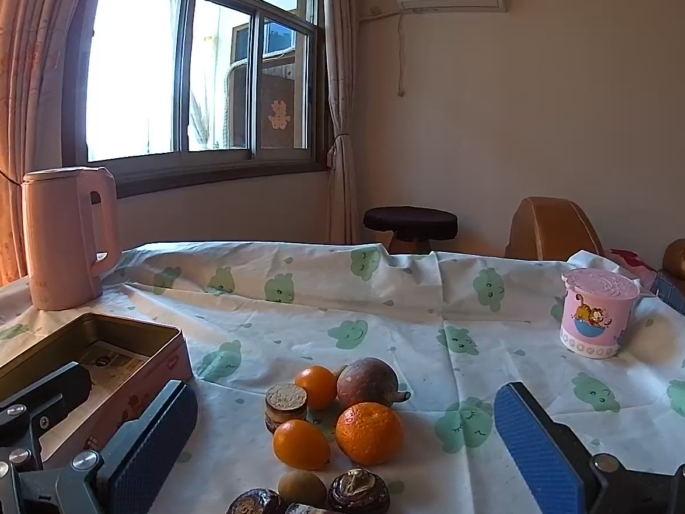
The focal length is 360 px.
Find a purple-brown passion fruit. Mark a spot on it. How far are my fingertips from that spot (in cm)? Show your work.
Where the fingertips would meet: pixel (347, 378), depth ≈ 12.9 cm
Purple-brown passion fruit: pixel (369, 381), depth ≈ 26.1 cm
Forward = object depth - fingertip depth = 26.1 - 12.9 = 13.2 cm
Right of the fingertips ≈ 1.7 cm
Down from the fingertips ≈ 4.0 cm
Distance = √(forward² + right² + down²) = √(13.2² + 1.7² + 4.0²) = 13.9 cm
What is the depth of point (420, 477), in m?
0.213
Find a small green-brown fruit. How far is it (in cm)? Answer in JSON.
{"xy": [301, 488], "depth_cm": 18.5}
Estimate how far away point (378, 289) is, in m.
0.474
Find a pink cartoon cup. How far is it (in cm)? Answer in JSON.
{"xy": [598, 313], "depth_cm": 32.6}
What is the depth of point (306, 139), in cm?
232.5
